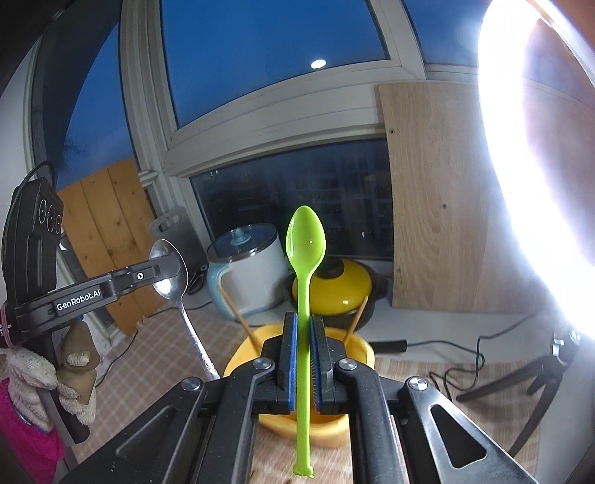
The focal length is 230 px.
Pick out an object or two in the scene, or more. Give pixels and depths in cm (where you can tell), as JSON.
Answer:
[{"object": "green plastic spoon", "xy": [305, 246], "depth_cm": 14.4}, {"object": "tripod", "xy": [521, 376]}, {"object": "yellow bowl", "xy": [363, 352], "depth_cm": 20.8}, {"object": "metal spoon", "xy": [169, 289], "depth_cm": 17.0}]

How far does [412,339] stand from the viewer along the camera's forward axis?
1.144 ft

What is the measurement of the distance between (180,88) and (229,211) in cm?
42.0

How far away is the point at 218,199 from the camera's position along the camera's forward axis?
659 mm

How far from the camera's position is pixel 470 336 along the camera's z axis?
1.019ft

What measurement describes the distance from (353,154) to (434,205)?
203mm

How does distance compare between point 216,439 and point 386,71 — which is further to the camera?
point 386,71

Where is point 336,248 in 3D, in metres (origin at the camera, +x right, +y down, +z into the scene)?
(0.094, -0.025, 0.576)

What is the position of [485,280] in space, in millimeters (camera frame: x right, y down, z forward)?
(339, 39, 316)

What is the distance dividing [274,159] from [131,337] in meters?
0.62

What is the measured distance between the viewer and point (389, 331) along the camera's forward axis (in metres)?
0.38

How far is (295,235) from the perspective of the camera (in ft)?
0.48

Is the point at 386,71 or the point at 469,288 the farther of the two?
the point at 469,288

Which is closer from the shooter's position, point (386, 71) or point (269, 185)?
point (386, 71)

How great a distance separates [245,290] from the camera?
0.46m

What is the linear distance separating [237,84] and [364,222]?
444 millimetres

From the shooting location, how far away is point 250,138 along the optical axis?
436 millimetres

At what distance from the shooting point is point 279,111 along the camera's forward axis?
38.0 centimetres
